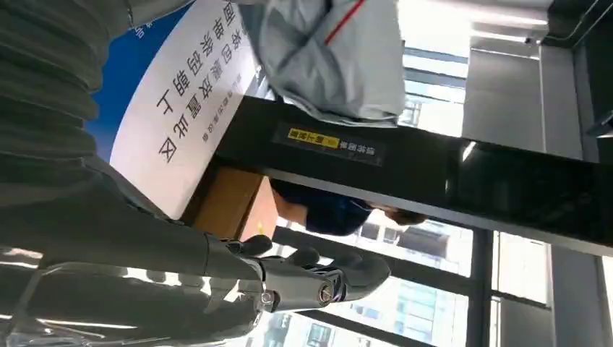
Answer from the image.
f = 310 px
> 40 cm — is pixel column 233, row 235 closer than that to the camera? Return a boolean.
False
> Tell me how far into the scene pixel column 384, row 132 sits, measured from the camera. Measure in centimetres. Just the number.
51.0
> Pixel column 384, row 132 to pixel column 233, row 235, how far, in centimetres? Just the number.
29.2
